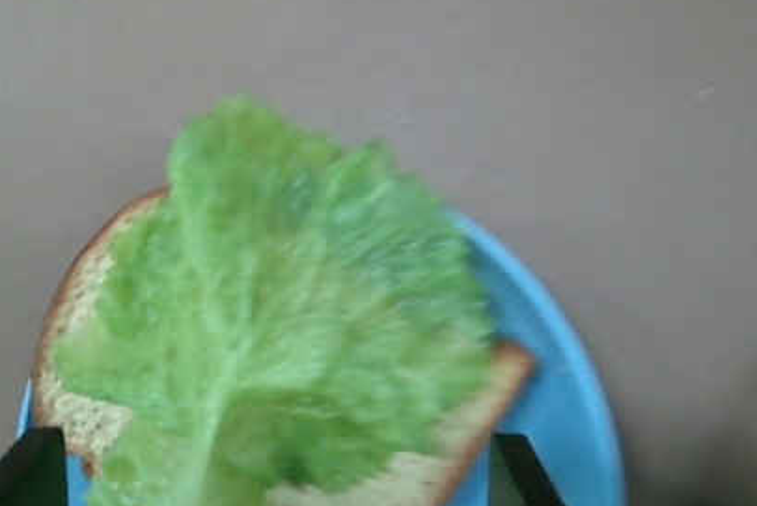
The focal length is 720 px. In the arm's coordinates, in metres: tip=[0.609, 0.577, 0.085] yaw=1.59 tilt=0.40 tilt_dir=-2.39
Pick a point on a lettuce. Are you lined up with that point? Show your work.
Lettuce: at (269, 335)
Where the gripper would land: (326, 425)
Offset right in the image ≈ -0.013 m
Offset up in the image ≈ 0.025 m
Image right, in the arm's axes = (cos(yaw), sin(yaw)) = (cos(1.59), sin(1.59)) = (-0.019, 1.000)
Image up, in the arm's axes = (-sin(yaw), cos(yaw)) = (-1.000, -0.019)
Move = offset right × image right + offset up × image up = -0.013 × (-0.019, 1.000) + 0.025 × (-1.000, -0.019) = (-0.025, -0.013) m
New position = tip + move = (0.609, 0.577) + (-0.025, -0.013) = (0.584, 0.564) m
Length of the move = √((-0.025)² + (-0.013)²) = 0.028 m
Lined up (within 0.02 m)? 0.028 ≥ 0.02, so no
